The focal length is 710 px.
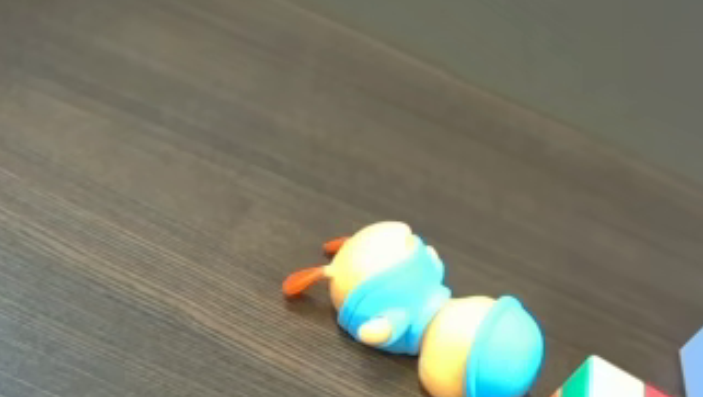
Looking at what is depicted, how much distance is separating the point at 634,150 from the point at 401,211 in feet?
0.98

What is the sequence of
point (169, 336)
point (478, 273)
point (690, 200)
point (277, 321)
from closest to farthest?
point (169, 336) < point (277, 321) < point (478, 273) < point (690, 200)

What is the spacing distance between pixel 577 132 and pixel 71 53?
1.370 ft

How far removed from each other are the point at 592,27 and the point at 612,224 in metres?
0.17

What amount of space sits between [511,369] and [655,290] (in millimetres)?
211

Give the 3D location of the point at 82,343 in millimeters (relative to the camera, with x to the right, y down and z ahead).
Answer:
(-111, 59, 285)

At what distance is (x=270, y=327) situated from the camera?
32.9cm

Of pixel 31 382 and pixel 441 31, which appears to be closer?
pixel 31 382

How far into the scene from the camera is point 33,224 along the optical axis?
323 millimetres

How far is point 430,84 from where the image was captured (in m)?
0.60

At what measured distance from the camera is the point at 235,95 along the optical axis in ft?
1.56

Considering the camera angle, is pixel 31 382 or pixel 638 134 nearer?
pixel 31 382

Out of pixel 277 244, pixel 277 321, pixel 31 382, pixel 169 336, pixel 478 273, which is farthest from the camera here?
pixel 478 273

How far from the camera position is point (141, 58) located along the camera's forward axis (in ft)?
1.53

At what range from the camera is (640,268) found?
1.605ft

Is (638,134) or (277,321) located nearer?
(277,321)

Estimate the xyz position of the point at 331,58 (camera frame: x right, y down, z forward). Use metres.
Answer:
(-0.017, -0.112, 0.568)

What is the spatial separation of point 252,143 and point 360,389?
0.590 feet

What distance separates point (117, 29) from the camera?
48.4 cm

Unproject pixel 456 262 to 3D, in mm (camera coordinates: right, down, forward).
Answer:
(61, 37, 421)

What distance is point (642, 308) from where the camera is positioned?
45.5 centimetres

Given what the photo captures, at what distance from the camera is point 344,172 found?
0.45 metres

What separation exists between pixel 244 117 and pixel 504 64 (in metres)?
0.27
